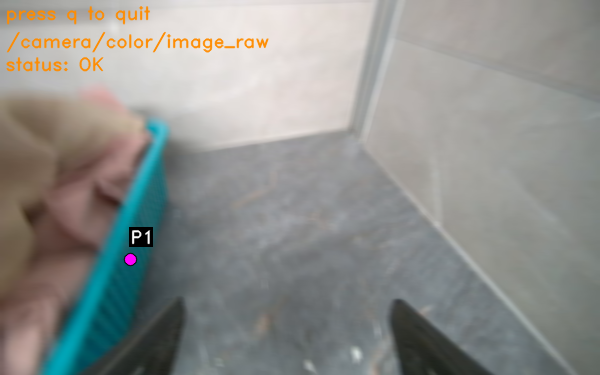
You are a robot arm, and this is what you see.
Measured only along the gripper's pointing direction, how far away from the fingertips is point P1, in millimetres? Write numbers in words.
ninety-six millimetres

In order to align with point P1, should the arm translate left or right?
left

